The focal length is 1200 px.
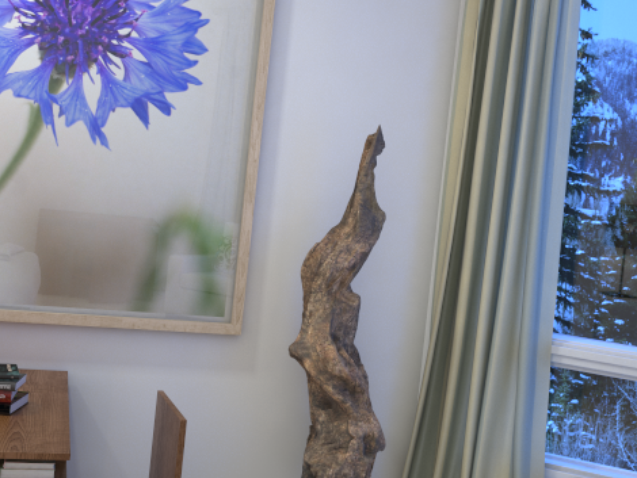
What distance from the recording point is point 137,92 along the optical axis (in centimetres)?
348

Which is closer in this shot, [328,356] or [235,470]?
[328,356]

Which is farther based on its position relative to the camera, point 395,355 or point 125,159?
point 395,355

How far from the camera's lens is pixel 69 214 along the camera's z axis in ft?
11.4

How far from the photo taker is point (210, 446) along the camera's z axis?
362 cm

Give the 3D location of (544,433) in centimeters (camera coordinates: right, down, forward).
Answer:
(67, 58, 351)

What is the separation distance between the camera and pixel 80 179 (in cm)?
347

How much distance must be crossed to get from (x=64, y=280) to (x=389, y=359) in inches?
39.1

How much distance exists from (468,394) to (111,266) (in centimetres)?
111

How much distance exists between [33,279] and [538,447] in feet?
5.01

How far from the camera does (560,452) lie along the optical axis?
352 cm

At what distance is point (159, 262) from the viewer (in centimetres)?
353

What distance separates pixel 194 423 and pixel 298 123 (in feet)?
3.07

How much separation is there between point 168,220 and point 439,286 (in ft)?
2.71

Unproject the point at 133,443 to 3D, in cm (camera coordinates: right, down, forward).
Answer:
(-53, 59, 358)

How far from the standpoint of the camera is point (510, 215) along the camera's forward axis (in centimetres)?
348

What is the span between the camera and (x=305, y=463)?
343 centimetres

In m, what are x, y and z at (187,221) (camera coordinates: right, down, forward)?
(-0.38, -0.05, 3.54)

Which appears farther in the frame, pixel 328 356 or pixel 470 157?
pixel 470 157

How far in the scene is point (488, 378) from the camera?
351cm

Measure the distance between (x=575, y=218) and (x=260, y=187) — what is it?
37.1 inches
